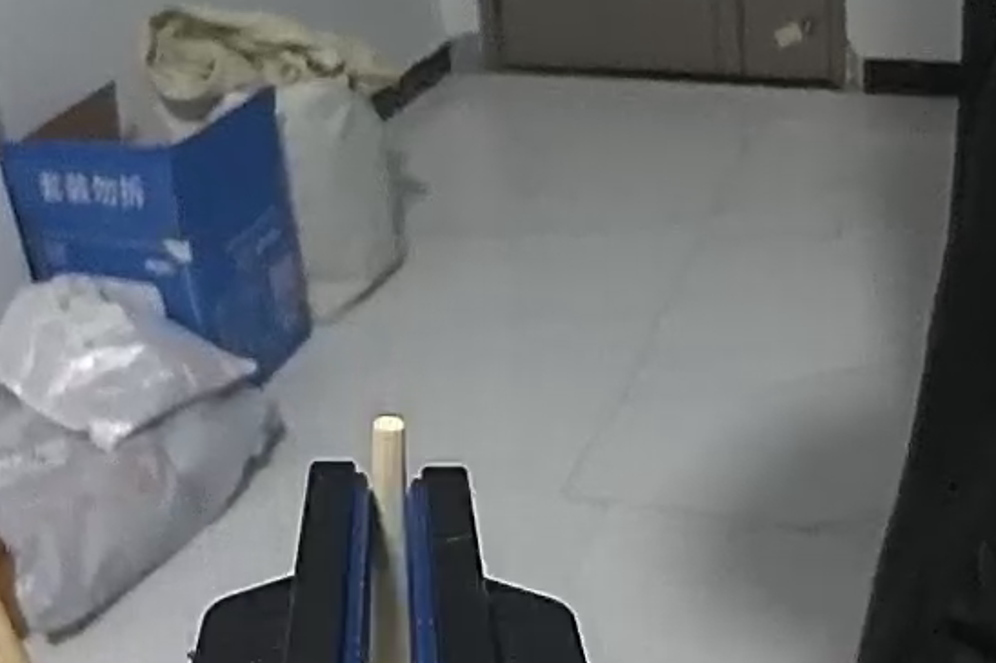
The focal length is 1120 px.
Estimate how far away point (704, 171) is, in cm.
196.4
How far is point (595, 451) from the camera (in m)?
1.276
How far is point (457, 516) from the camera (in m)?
0.111
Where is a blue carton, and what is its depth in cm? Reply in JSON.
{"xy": [193, 220], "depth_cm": 132.5}
